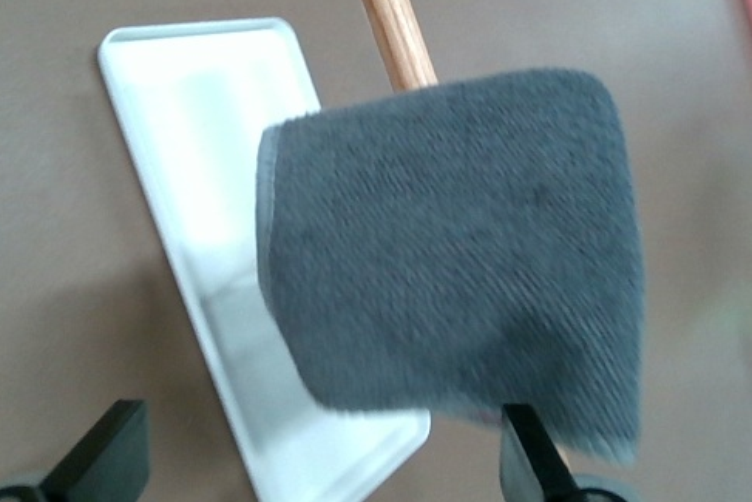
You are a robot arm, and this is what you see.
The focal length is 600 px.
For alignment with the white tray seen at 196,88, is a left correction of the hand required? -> yes
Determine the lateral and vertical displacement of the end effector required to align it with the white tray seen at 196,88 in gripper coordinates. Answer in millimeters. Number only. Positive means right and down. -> -69, -99
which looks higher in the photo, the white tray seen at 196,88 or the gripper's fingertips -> the white tray seen at 196,88
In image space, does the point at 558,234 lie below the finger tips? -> no
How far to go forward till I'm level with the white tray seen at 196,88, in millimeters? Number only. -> 127
